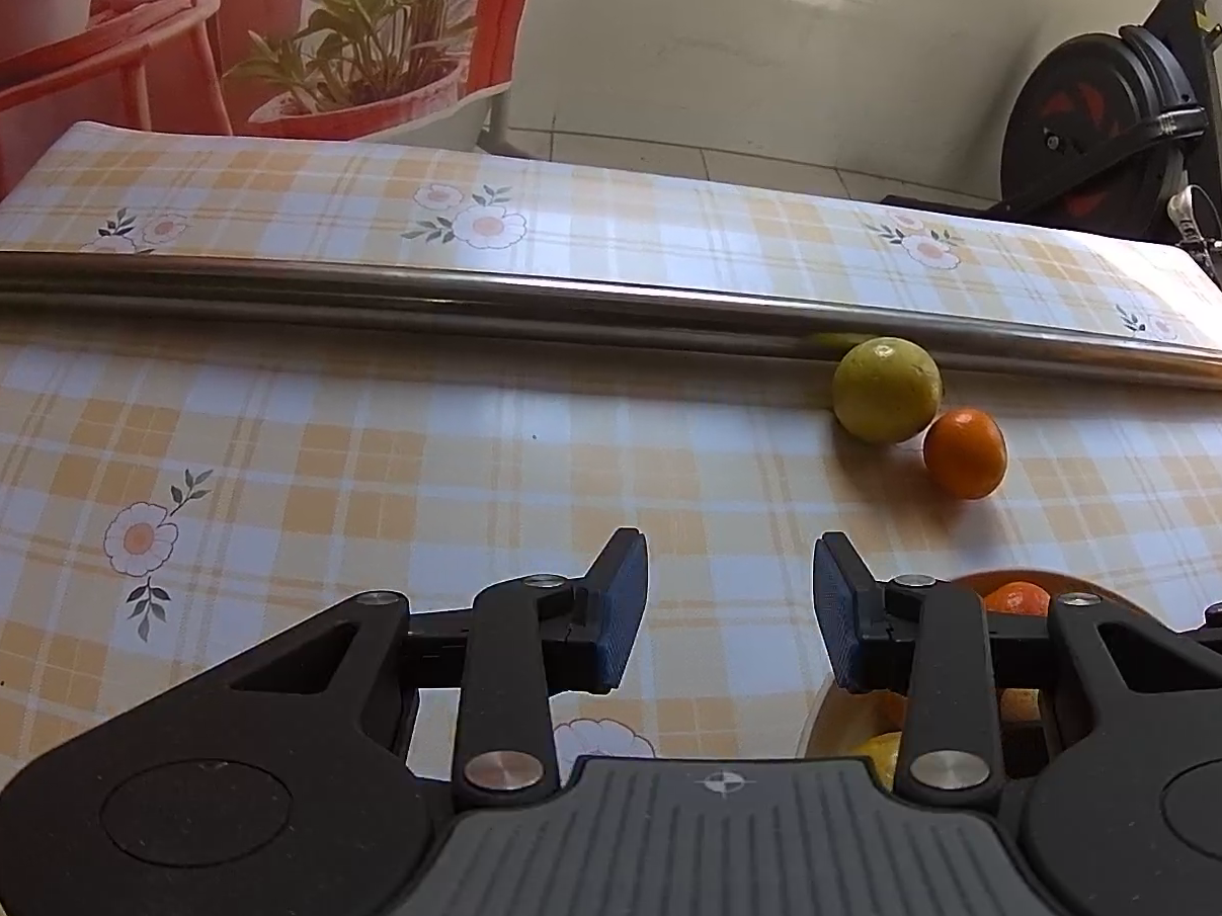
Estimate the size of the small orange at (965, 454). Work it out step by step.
Actual size ≈ 3.9 cm
Endpoints: (965, 407), (965, 500)
Size in pixels = 500 − 407 = 93 px
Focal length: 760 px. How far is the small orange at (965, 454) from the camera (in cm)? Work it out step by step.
Depth = focal length × actual size / size in pixels = 760 × 3.9 / 93 = 31.9 cm
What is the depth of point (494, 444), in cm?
27.3
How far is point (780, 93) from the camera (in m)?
1.400
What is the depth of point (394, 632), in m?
0.083
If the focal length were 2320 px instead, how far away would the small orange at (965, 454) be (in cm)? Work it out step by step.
Depth = focal length × actual size / size in pixels = 2320 × 3.9 / 93 = 97.3 cm
